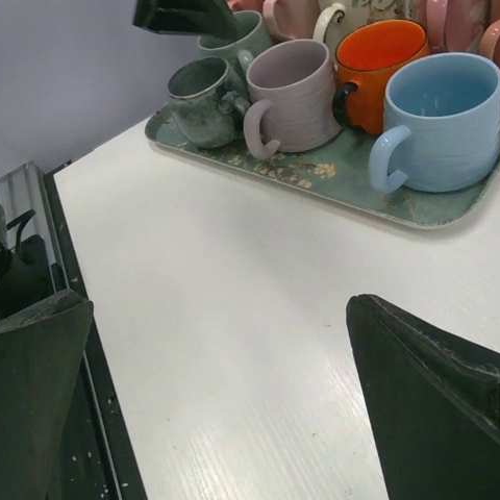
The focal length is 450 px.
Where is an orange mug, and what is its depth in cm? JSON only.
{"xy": [389, 42], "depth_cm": 45.4}
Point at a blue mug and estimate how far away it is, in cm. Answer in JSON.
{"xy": [434, 151], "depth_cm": 38.0}
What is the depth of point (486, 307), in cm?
34.4
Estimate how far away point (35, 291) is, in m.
0.500
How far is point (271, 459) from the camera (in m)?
0.331
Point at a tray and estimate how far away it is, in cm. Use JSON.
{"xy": [324, 171], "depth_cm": 48.3}
